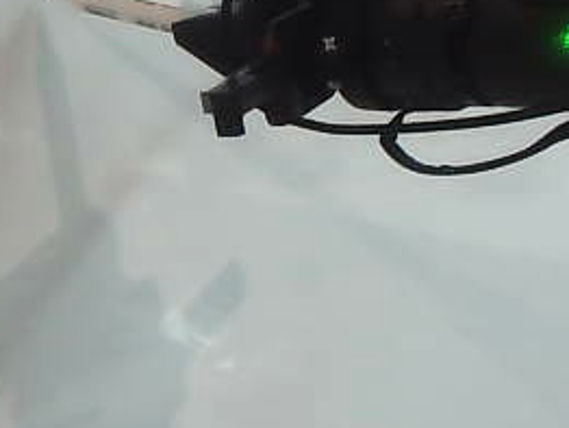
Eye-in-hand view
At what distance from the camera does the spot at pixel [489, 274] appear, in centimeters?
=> 72.6
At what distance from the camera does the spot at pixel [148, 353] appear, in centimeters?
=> 59.8
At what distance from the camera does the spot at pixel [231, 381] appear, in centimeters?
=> 62.9
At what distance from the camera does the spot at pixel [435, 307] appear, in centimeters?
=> 70.5
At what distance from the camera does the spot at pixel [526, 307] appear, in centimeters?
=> 74.7
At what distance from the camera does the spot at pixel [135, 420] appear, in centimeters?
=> 59.8
